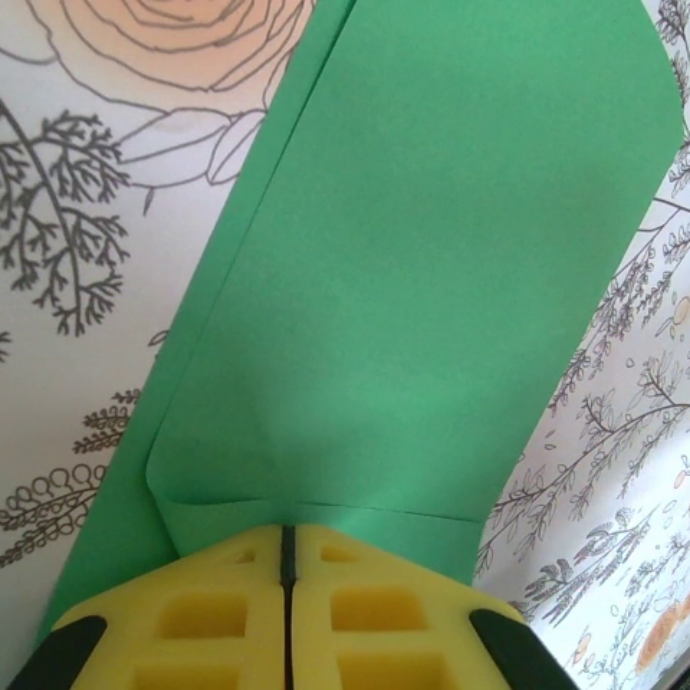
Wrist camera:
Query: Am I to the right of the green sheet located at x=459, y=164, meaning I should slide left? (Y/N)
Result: N
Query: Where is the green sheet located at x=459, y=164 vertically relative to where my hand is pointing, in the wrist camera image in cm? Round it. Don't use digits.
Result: Six centimetres up
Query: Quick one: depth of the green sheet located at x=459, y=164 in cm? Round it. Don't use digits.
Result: Nine centimetres
